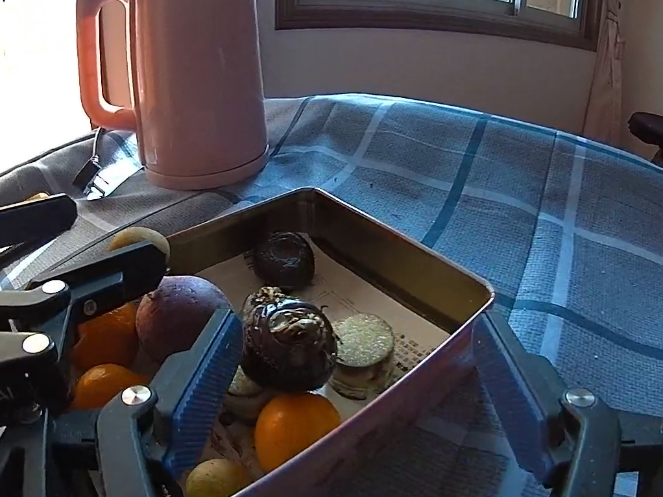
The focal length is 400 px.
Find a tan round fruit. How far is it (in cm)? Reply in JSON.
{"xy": [215, 479], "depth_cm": 11.3}
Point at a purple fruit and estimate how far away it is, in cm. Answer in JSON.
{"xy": [172, 315], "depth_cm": 15.5}
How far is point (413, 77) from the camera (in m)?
1.36
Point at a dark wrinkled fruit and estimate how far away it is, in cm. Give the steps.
Location: (284, 259)
Edges: (252, 261), (314, 261)
Size in the image = 314 - 252 = 62 px
Actual size ≈ 3.8 cm
Distance = focal length * actual size / size in the image = 400 * 3.8 / 62 = 24.5 cm
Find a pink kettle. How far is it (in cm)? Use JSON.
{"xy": [194, 54], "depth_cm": 31.6}
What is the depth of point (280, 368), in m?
0.14
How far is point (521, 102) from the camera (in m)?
1.73
